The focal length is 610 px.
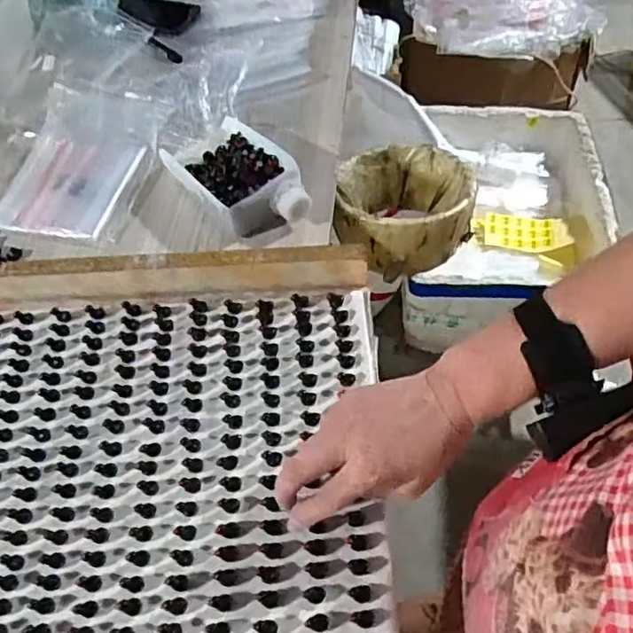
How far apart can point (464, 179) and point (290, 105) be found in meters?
0.243

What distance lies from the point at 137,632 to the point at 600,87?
197.4 centimetres

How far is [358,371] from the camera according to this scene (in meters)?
0.523

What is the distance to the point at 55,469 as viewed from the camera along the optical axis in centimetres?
48.7

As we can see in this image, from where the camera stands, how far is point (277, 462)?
48.6cm

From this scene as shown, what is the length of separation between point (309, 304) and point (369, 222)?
18.1 cm

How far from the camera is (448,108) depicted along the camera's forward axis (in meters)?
1.410

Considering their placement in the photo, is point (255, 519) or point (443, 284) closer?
point (255, 519)

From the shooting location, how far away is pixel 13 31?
0.858 m

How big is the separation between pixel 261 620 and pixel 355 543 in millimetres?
83

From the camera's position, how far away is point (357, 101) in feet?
3.700

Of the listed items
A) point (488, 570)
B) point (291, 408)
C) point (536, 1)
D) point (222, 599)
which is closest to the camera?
point (488, 570)

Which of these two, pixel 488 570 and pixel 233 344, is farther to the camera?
pixel 233 344

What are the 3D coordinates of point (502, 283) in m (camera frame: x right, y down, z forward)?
(0.359, -0.064, 1.187)

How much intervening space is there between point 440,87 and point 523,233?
1.815ft

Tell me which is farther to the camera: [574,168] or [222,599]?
[574,168]

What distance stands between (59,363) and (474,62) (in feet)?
4.687

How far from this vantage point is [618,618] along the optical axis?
229 millimetres

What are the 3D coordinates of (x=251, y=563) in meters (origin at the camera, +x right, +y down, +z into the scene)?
(-0.047, 0.178, 0.442)

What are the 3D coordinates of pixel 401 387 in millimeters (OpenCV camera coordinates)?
(59, 50, 427)

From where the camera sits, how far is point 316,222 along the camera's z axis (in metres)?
0.679

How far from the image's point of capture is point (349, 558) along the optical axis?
1.453ft

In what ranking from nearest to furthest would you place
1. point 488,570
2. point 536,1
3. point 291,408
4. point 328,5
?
point 488,570 → point 291,408 → point 328,5 → point 536,1
